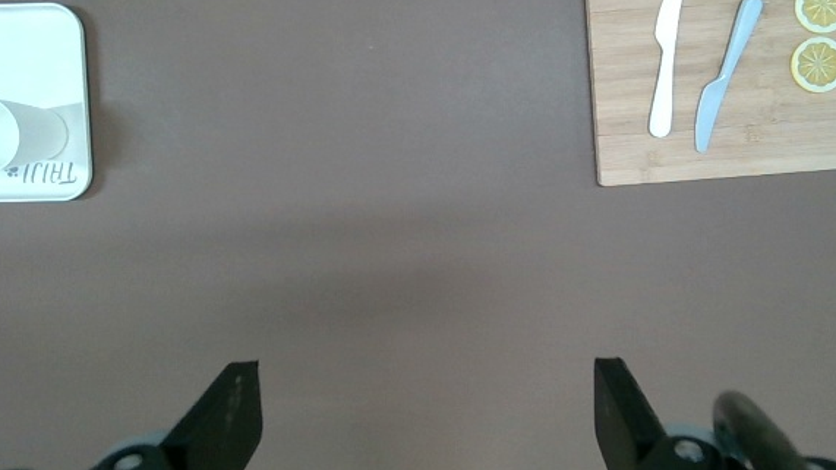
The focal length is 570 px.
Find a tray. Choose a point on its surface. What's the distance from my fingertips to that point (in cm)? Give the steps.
Where the fingertips would meet: at (427, 368), depth ≈ 16.4 cm
Tray: at (44, 51), depth ≈ 62.8 cm
Forward = object depth - fingertip depth = 62.8 - 16.4 = 46.4 cm
Right of the fingertips ≈ -45.9 cm
Down from the fingertips ≈ -18.3 cm
Straight-line distance = √(forward² + right² + down²) = √(46.4² + (-45.9)² + (-18.3)²) = 67.8 cm
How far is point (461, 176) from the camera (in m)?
0.63
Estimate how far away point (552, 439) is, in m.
0.65
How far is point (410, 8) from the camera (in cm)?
62.3
